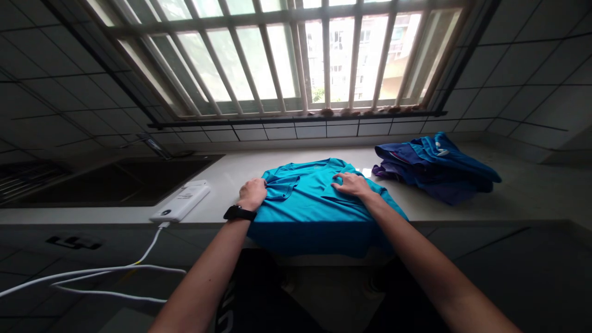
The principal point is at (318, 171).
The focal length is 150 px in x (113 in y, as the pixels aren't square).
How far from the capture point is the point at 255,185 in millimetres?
386

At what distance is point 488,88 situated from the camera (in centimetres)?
53.3

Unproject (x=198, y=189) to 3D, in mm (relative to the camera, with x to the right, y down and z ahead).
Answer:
(-374, 76, 455)

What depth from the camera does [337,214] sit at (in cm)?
36.0

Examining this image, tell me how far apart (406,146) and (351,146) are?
13.15 inches

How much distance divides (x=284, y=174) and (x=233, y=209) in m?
0.233

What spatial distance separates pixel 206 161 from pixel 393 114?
0.942 metres

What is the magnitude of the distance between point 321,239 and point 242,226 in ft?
0.824

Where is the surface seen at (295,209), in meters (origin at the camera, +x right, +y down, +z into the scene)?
(-0.060, 0.134, 0.384)

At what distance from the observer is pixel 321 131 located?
0.703 metres

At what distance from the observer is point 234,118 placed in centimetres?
66.4

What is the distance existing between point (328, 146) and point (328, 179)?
13.73 inches

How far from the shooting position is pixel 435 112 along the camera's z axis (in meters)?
0.622

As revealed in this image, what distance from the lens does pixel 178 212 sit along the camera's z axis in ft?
1.219

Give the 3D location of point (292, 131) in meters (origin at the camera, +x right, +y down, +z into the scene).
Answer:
(-0.123, -0.256, 0.704)

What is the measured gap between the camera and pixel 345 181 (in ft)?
1.382

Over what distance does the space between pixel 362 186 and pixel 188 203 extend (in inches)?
18.98

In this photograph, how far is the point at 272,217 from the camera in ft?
1.202
